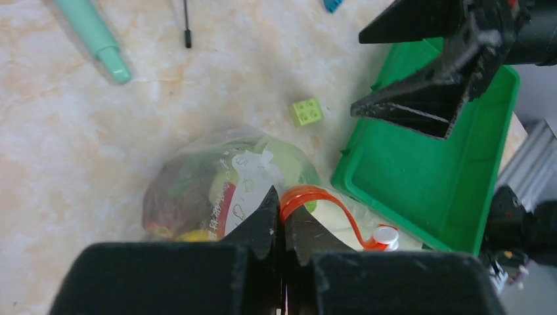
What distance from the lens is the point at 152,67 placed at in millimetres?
350

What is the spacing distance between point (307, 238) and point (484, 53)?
15.1 centimetres

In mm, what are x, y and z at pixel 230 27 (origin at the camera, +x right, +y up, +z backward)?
(-74, 182, -395)

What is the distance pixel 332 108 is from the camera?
0.433m

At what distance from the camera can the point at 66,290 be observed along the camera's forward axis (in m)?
0.031

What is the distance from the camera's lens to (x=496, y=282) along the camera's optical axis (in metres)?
0.492

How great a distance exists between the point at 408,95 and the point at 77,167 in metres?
0.336

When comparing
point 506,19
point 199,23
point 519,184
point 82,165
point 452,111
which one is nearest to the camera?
point 506,19

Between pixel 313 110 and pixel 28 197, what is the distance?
1.115 ft

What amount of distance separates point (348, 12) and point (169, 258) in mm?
527

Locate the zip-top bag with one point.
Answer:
(198, 161)

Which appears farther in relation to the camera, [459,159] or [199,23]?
[459,159]

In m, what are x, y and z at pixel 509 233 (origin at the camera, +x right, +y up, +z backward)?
(0.363, -0.122, -0.450)

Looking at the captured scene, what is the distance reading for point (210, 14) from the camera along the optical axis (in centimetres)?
38.9

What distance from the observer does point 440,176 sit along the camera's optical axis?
1.602 ft

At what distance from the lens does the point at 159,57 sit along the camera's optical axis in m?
0.355

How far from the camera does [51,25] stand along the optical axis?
31.9cm

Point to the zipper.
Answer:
(314, 195)

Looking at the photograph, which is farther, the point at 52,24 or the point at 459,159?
the point at 459,159
